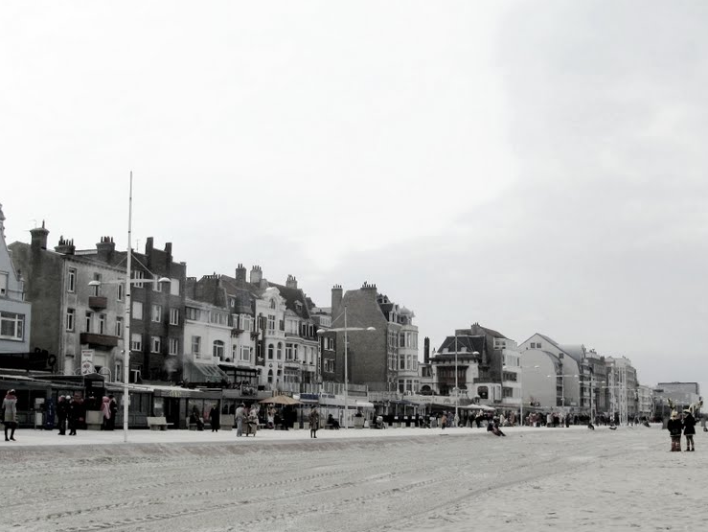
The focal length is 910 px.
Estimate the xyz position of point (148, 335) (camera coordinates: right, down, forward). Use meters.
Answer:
(-17.08, 5.82, 75.16)

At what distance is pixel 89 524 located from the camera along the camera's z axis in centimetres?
1188

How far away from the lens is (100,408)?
48696mm

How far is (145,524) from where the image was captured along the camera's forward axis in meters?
12.0

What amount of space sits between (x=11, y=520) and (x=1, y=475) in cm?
827

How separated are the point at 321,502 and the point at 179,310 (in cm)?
6529

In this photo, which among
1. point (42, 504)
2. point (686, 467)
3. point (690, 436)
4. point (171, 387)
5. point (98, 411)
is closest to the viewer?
point (42, 504)

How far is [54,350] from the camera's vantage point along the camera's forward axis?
66692mm

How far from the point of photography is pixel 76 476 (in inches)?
792

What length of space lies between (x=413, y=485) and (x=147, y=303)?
59.6m

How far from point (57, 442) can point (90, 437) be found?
555 cm

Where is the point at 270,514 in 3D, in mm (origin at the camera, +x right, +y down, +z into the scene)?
(-1251, 3723, 13454)

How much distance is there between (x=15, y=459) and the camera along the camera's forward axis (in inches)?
967

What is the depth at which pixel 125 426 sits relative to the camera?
3397cm

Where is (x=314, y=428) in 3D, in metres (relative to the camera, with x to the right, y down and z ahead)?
(-2.01, 8.33, 46.02)

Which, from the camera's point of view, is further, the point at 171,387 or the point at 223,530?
the point at 171,387

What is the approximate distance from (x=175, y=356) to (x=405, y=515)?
219 feet

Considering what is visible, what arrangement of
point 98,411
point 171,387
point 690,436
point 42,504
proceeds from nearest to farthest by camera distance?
point 42,504, point 690,436, point 98,411, point 171,387

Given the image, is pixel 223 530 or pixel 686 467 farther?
pixel 686 467

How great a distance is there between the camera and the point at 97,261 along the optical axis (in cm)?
7095

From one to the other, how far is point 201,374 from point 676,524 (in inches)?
2696

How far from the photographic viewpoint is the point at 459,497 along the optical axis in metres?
16.6

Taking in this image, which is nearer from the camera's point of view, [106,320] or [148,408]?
[148,408]
